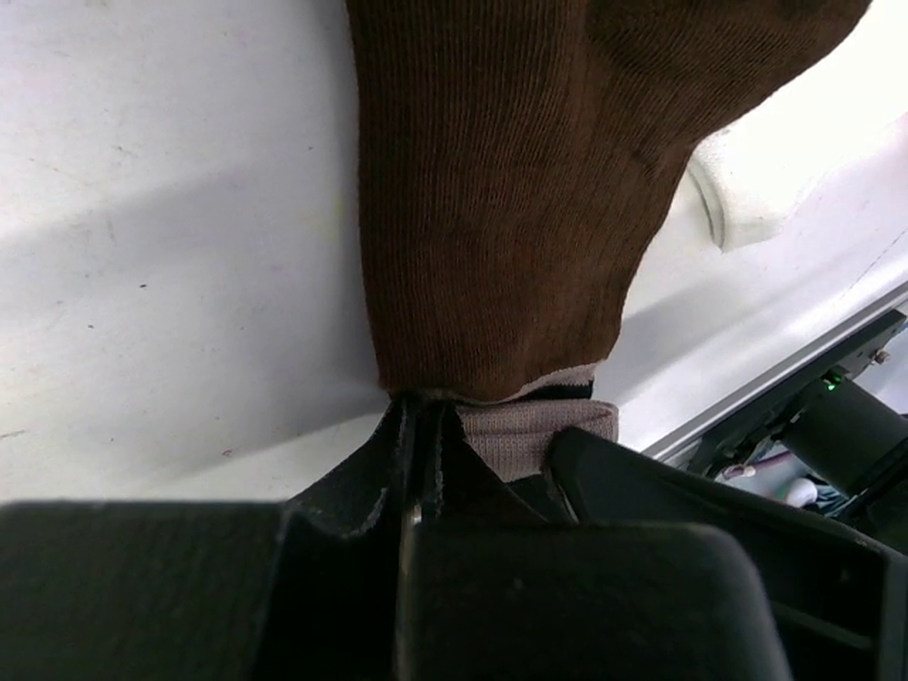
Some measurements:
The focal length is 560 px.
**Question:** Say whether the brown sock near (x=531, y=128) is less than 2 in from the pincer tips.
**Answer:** No.

